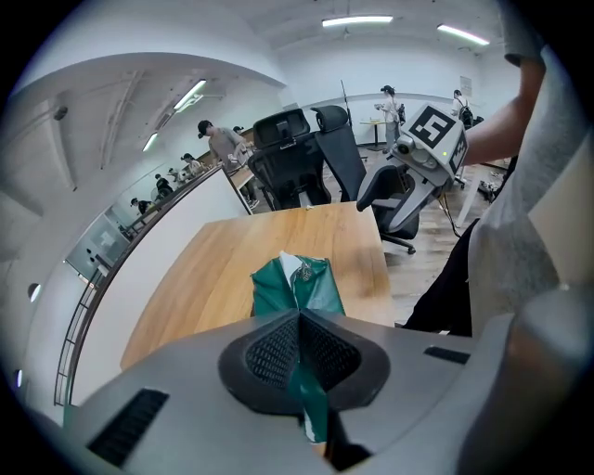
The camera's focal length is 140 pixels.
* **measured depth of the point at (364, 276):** 32.8 centimetres.
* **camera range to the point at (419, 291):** 84.9 centimetres.
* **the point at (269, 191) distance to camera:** 99.6 centimetres.
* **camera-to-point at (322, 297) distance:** 12.3 centimetres.
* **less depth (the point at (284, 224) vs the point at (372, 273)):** The point at (372, 273).
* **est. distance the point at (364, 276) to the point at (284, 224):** 37.7 centimetres.
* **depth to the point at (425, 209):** 133.4 centimetres.
